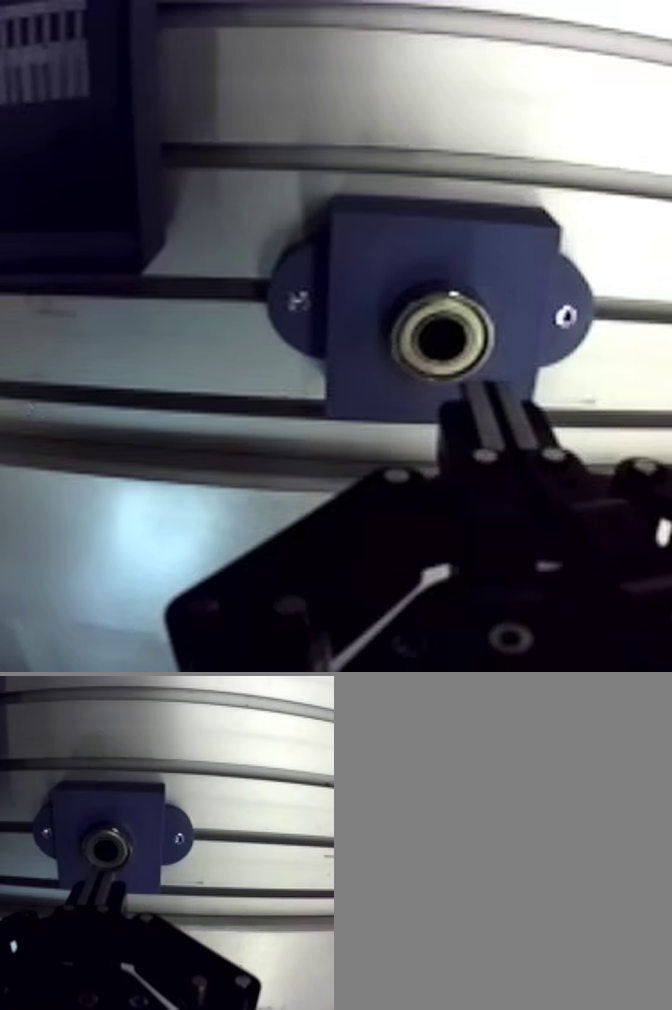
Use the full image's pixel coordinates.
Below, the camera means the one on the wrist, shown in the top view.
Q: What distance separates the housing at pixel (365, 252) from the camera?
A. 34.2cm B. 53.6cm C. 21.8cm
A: C
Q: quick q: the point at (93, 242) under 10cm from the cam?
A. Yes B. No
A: B
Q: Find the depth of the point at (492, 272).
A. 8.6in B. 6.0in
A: A
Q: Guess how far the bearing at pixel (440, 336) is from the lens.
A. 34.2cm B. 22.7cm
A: B
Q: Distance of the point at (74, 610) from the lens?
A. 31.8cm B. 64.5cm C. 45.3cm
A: A
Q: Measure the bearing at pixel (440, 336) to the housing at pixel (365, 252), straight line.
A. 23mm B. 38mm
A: B
